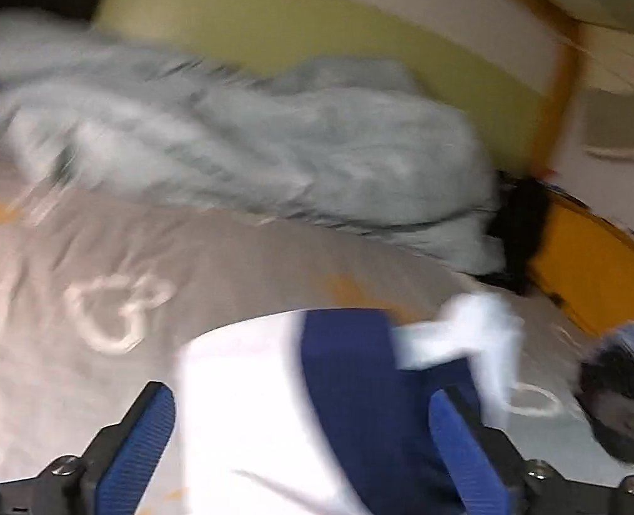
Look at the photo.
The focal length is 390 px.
Between the spot at (495,42) and the spot at (326,190), the one more in the foreground is the spot at (326,190).
The range from the camera to the spot at (228,130) is 65.7 centimeters.
From where the picture was taken, the spot at (399,504) is about 14.4 centimeters away.
The straight-line distance between the spot at (228,130) and the spot at (399,504) is 64.8 centimeters.
The camera is separated from the spot at (142,450) by 7.8 centimeters.
The camera sees the spot at (601,107) at a depth of 89.4 centimeters.
The direct distance between the spot at (326,190) and the spot at (601,107) works out to 98.6 centimeters.
The image puts the spot at (212,247) at a depth of 53.1 centimeters.
